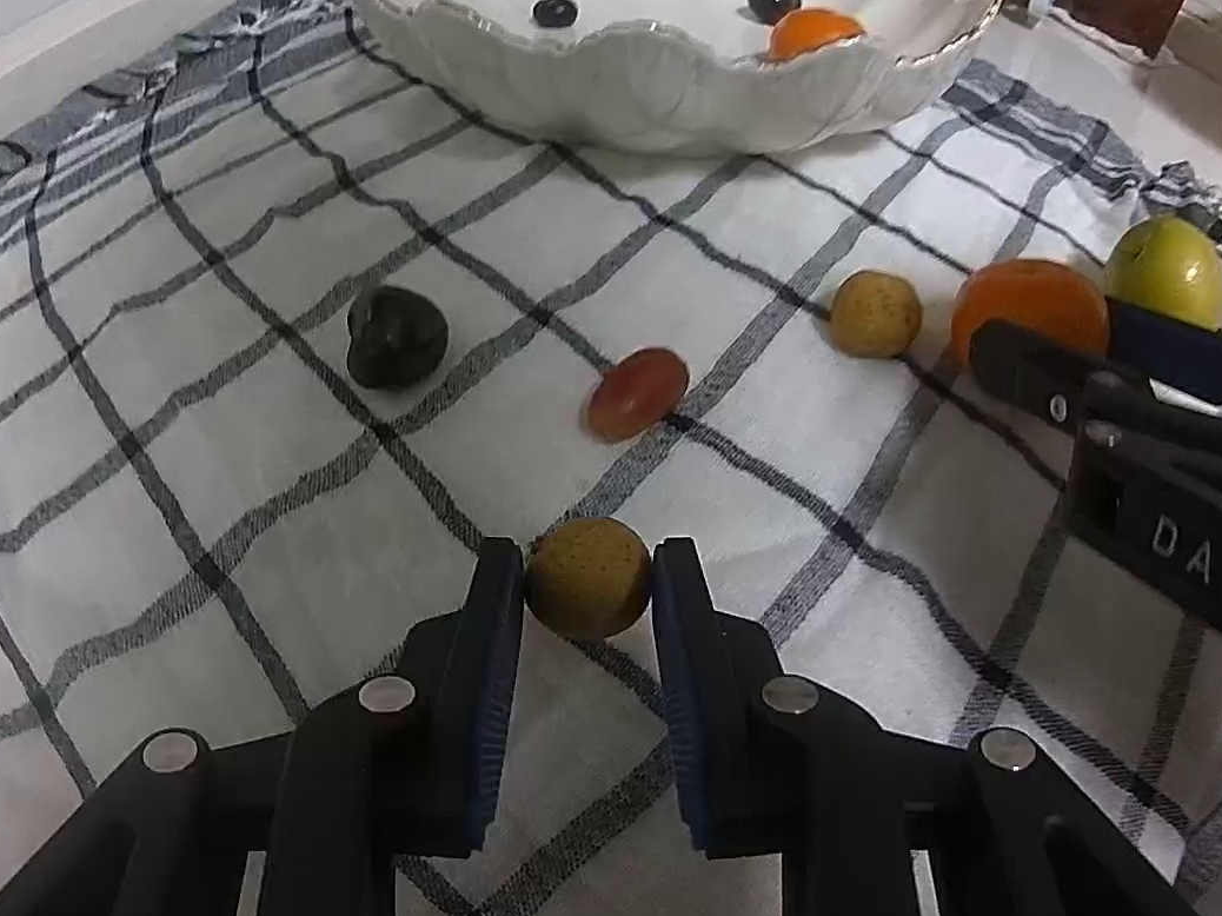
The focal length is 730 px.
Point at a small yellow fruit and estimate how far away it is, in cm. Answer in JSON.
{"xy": [878, 311], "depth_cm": 18.7}
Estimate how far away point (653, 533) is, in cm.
16.2
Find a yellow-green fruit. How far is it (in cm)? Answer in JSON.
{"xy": [584, 586], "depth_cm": 11.5}
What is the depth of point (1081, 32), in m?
0.432
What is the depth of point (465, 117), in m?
0.284
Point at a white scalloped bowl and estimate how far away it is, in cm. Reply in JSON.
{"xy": [663, 66], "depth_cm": 19.0}
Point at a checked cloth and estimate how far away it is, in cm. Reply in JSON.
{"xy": [54, 480], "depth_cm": 16.5}
